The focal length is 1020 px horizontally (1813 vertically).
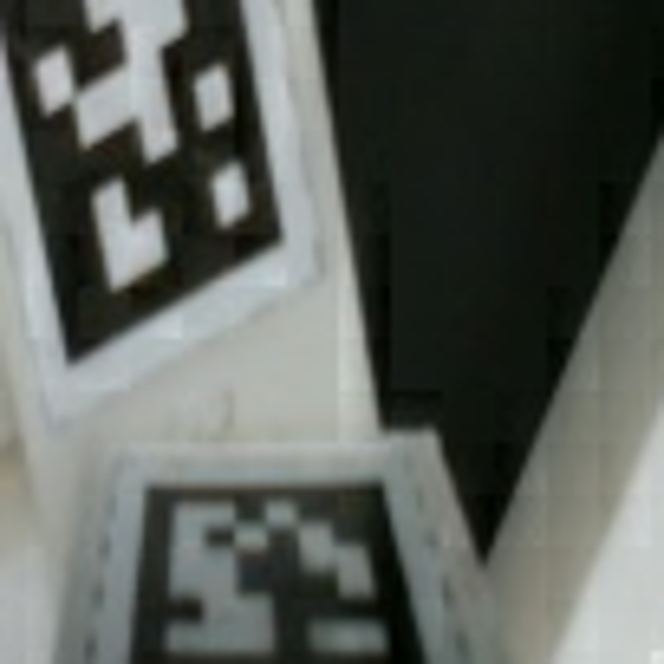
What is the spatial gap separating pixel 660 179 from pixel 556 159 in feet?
0.061

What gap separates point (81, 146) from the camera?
0.132 meters

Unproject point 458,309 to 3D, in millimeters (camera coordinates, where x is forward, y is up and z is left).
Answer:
(200, 2, -24)

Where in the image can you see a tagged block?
(270, 602)

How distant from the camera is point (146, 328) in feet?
0.447

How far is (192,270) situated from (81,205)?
1.6 centimetres

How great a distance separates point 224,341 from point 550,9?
8.3 centimetres

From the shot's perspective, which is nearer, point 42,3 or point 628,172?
point 42,3

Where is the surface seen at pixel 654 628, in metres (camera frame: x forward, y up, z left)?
(0.185, -0.028, -0.054)

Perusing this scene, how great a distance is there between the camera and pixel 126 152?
0.133 metres

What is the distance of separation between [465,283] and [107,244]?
0.085 meters

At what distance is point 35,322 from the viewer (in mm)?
134

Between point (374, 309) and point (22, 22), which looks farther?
point (374, 309)

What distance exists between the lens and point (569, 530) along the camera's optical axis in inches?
7.52

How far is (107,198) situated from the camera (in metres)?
0.133

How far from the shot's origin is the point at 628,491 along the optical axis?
0.181 meters

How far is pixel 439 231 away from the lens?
0.197 m
